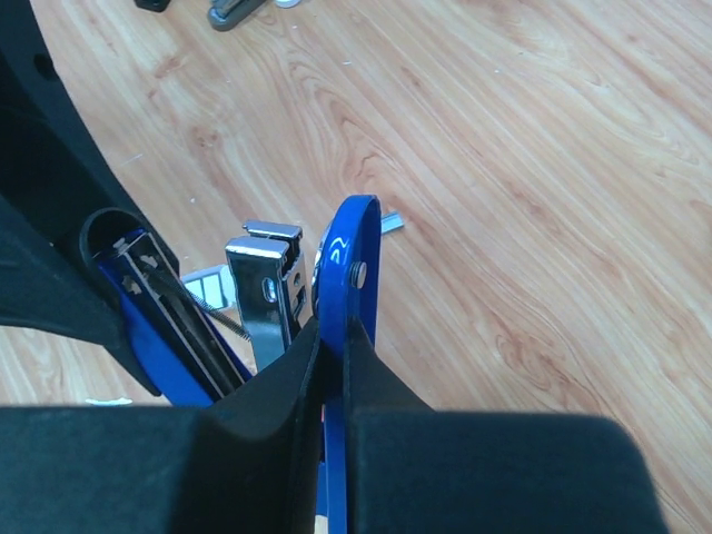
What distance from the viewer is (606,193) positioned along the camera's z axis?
351 millimetres

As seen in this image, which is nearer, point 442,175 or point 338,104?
point 442,175

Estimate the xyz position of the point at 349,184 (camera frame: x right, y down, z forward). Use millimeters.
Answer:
(-5, -65, 373)

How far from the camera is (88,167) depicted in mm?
155

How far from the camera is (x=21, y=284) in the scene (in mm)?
139

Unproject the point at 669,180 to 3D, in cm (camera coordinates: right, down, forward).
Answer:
(23.1, -6.4, 35.0)

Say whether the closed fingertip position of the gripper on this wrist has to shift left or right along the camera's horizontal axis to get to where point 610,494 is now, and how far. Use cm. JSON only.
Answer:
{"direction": "right", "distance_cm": 2.2}

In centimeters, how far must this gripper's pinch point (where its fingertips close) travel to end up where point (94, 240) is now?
8.2

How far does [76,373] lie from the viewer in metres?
0.347

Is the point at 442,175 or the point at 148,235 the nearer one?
the point at 148,235

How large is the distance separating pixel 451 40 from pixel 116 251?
1.163ft

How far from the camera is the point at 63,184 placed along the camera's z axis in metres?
0.156

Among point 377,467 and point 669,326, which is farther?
point 669,326

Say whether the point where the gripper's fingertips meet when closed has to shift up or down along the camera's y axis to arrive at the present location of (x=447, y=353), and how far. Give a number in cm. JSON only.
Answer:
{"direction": "down", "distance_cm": 4.0}

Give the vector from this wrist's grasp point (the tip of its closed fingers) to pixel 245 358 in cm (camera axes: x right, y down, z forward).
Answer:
(-7.2, 4.6, 19.0)

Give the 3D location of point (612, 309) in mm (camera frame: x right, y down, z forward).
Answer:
(175, 29, 326)

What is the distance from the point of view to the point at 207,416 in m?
0.038

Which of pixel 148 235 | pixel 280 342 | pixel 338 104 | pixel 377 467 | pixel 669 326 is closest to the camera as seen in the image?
pixel 377 467

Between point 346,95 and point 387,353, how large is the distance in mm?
216

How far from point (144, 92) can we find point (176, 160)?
80 millimetres

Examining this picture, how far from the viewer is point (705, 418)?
11.79 inches

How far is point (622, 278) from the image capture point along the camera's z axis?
33.1cm

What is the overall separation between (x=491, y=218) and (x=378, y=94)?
14.1cm

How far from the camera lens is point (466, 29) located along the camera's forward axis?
1.338 feet

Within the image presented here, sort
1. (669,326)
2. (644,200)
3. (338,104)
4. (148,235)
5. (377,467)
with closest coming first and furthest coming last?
(377,467) → (148,235) → (669,326) → (644,200) → (338,104)

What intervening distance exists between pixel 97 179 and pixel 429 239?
24.1cm

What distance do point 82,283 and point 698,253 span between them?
0.373 metres
